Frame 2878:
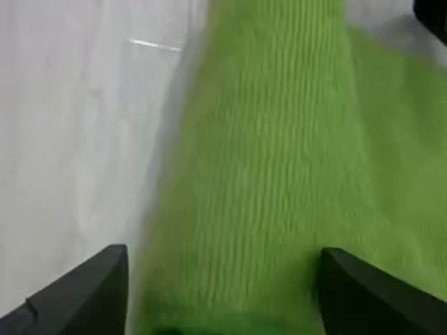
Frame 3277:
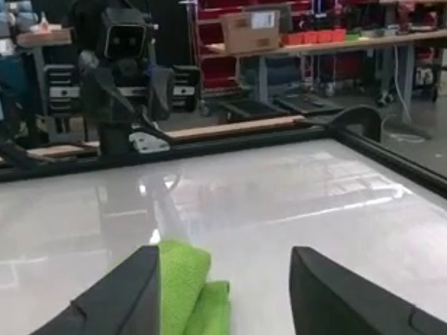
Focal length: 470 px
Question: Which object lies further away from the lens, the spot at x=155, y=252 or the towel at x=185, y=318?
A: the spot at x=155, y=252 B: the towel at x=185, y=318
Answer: B

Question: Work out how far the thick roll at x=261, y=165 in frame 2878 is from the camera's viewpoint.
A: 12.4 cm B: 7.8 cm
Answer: A

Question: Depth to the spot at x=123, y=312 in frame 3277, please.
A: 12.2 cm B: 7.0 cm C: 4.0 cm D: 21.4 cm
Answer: B

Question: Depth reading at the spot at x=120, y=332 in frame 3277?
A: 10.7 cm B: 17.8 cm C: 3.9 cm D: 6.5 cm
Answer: D

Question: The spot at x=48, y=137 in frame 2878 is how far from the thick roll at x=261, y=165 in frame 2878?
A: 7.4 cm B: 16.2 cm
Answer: A

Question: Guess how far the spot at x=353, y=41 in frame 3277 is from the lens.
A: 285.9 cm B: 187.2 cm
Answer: A

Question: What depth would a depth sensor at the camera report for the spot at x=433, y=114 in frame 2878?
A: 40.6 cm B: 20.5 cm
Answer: B

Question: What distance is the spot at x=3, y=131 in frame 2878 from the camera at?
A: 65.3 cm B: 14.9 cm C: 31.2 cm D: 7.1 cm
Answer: B

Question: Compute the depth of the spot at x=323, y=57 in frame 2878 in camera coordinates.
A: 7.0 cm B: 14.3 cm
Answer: B

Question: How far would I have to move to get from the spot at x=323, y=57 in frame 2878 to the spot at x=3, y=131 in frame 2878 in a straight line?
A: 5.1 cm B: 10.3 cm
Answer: B

